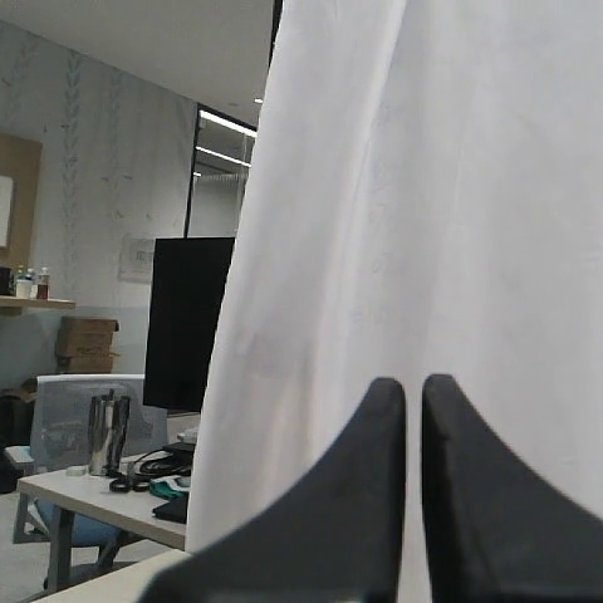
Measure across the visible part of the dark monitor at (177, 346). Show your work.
Actual span ≈ 37.3 cm
Edge pixels: (167, 408), (195, 239)
Span in pixels = √((195 - 167)² + (408 - 239)²) = 171 px
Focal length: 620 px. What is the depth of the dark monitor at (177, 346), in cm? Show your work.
Depth = focal length · actual span / span in pixels = 620 · 37.3 / 171 = 135.2 cm
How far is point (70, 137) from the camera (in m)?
5.013
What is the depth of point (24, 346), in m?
4.860
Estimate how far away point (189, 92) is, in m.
5.562
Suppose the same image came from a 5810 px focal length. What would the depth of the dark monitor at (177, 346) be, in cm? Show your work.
Depth = focal length · actual span / span in pixels = 5810 · 37.3 / 171 = 1267.3 cm
